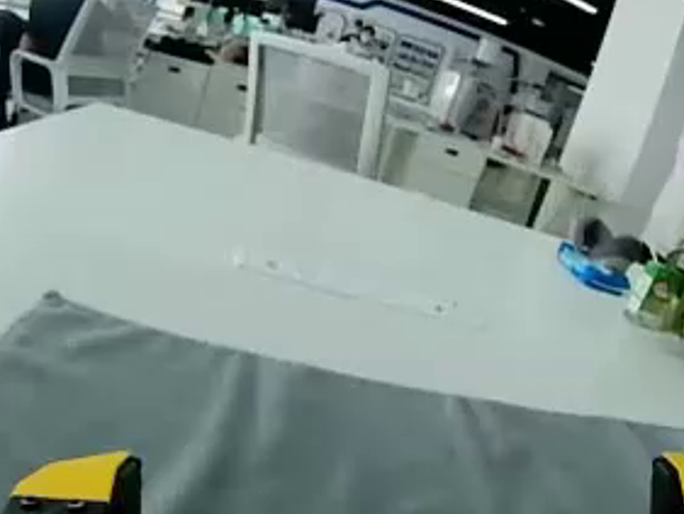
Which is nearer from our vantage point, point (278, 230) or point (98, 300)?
point (98, 300)

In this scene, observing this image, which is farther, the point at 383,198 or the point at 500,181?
the point at 500,181

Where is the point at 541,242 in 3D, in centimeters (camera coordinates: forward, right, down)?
(112.9, 45.7, -3.1)

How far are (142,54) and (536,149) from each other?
2533mm

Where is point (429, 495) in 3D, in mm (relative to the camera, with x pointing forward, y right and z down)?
(307, 52, 155)

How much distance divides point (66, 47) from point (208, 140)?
132.0 centimetres

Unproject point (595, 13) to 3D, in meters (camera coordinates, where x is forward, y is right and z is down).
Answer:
(4.902, 2.820, -2.783)

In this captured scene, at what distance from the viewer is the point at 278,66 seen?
1.304m

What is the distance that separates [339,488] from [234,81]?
102.45 inches

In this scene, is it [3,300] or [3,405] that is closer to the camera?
[3,405]

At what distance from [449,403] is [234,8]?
6.026m

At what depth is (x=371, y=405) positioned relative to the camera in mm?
388

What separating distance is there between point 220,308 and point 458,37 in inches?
246.05

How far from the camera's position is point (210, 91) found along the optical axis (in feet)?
8.564

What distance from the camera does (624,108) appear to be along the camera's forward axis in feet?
10.261

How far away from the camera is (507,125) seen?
347.7cm

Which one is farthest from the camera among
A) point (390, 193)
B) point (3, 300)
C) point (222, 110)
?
point (222, 110)

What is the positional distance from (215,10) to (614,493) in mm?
6195

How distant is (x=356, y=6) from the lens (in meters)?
5.825

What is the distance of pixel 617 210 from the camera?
117.26 inches

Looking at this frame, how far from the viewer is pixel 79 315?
14.72 inches

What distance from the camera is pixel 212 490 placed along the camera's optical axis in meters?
0.265

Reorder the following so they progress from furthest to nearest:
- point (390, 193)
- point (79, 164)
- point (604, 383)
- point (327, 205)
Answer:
point (390, 193) → point (327, 205) → point (79, 164) → point (604, 383)
